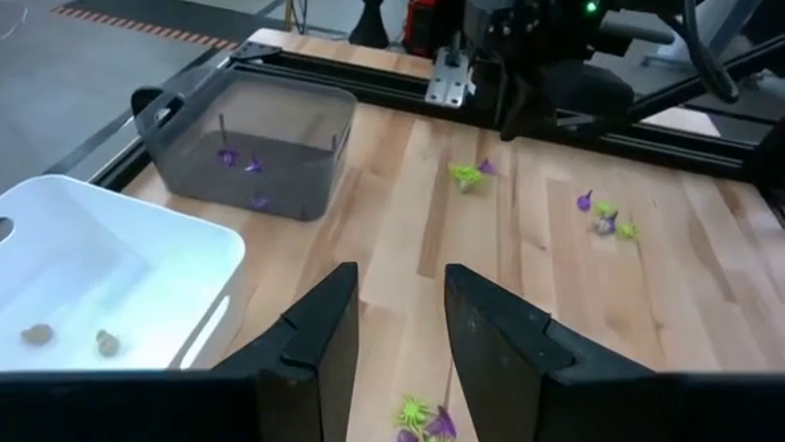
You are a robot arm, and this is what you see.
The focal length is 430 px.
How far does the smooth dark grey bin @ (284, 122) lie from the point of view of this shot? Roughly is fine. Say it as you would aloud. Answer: fifty-two centimetres
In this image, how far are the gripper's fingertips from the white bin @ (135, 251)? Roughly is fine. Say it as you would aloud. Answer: thirty-three centimetres
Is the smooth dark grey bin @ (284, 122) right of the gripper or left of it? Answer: left
